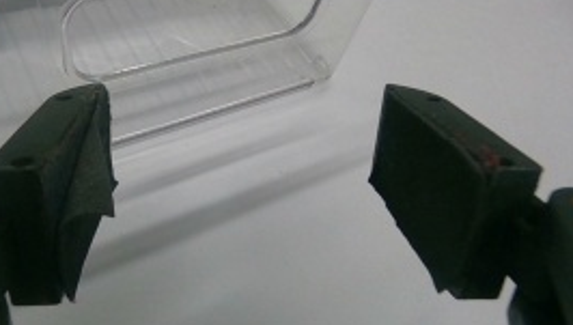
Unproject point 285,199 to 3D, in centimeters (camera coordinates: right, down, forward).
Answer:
(-0.1, 1.3, 17.4)

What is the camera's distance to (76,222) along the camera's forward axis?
3.24 inches

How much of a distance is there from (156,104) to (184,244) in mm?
59

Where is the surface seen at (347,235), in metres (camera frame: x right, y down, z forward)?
(0.021, 0.026, 0.174)

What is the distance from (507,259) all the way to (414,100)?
0.121 ft

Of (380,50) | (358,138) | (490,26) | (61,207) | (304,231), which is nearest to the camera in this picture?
(61,207)

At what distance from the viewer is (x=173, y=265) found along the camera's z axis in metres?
0.146

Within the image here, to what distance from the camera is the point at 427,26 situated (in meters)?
0.266

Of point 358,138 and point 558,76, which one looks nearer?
point 358,138

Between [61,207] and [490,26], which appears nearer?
[61,207]

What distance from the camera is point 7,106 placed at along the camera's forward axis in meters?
0.121

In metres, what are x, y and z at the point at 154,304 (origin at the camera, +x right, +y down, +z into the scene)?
(-0.040, 0.043, 0.138)

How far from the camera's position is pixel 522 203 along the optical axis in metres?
0.084

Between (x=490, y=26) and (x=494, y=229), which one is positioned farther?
(x=490, y=26)

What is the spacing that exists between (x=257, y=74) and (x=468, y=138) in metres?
0.127

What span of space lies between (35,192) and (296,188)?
0.118 m

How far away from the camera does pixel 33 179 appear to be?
6.7 centimetres

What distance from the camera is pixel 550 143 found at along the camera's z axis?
9.35 inches

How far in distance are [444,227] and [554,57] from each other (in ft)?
0.778

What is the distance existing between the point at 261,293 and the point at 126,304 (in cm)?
4.2

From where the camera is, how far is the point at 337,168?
190 millimetres

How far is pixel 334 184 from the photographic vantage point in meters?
0.185

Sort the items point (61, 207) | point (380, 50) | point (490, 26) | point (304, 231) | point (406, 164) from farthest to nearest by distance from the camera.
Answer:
point (490, 26) → point (380, 50) → point (304, 231) → point (406, 164) → point (61, 207)
